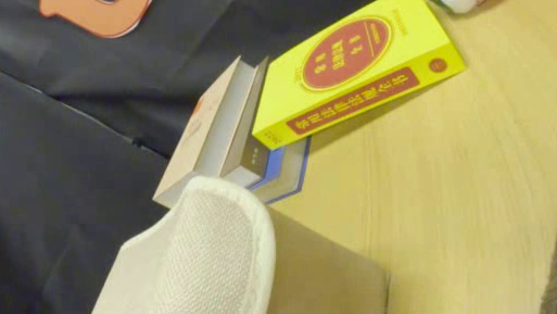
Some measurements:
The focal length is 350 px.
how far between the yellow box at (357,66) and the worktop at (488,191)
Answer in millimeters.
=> The distance is about 218 millimeters.
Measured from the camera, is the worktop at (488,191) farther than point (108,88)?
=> No.
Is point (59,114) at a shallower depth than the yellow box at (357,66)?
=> No.
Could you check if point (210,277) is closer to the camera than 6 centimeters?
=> No.
